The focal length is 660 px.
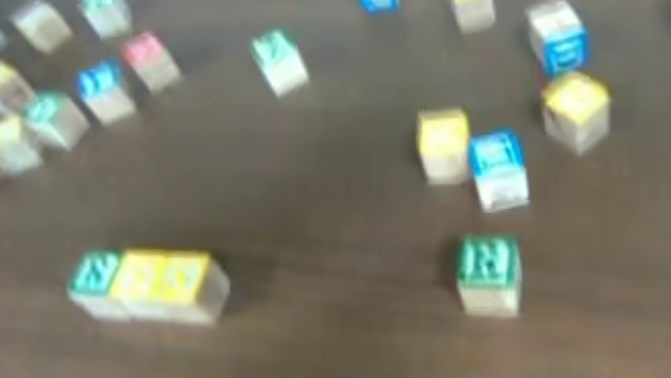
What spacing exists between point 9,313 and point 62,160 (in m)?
0.14

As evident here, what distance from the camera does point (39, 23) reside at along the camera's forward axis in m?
0.66

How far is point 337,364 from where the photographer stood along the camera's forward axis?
0.37 metres

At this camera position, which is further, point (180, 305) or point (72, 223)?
point (72, 223)

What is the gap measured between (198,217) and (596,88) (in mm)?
282

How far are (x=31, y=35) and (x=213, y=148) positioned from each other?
267 mm

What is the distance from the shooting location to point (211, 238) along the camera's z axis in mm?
463

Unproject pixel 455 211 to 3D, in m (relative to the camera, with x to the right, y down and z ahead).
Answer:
(0.077, 0.014, 0.414)

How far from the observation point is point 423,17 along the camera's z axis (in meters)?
0.55

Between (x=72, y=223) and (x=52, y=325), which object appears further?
(x=72, y=223)

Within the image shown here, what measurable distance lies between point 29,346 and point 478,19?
1.295 feet

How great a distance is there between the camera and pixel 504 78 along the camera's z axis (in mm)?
477

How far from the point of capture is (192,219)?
1.574 ft

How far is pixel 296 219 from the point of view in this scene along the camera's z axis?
1.479 feet

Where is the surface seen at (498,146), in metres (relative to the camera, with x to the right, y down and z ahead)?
(0.100, -0.026, 0.397)

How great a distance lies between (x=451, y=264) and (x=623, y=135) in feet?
0.47

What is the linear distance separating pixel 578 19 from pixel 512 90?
8.9cm

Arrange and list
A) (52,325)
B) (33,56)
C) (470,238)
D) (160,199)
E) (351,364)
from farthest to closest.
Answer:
(33,56) > (160,199) > (52,325) > (470,238) > (351,364)

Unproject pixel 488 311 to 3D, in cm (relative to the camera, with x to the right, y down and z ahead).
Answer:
(8.7, 6.9, 36.3)

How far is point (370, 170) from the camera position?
460 mm

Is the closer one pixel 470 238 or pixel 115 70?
pixel 470 238

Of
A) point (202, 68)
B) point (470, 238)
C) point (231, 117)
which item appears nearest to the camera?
point (470, 238)

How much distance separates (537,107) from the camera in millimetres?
449
